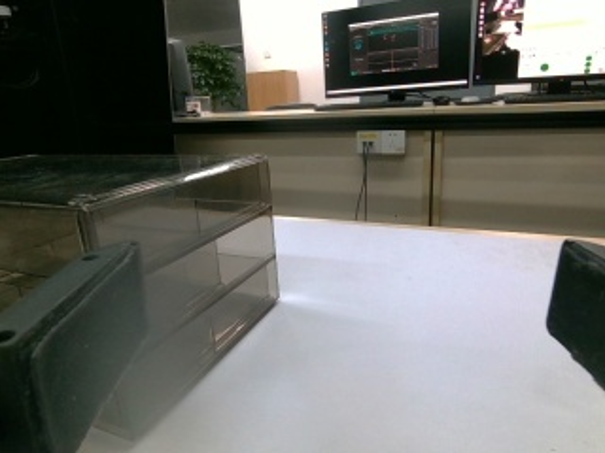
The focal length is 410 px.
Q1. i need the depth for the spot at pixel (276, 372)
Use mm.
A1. The depth is 252mm.

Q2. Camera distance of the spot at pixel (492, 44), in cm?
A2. The depth is 119.0cm.

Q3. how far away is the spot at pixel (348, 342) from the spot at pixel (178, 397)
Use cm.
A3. The distance is about 11.2cm.

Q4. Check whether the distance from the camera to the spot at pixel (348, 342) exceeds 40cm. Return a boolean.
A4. False

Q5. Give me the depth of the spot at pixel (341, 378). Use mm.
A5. Estimated at 243mm.

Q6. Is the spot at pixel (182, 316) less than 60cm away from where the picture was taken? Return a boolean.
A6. True

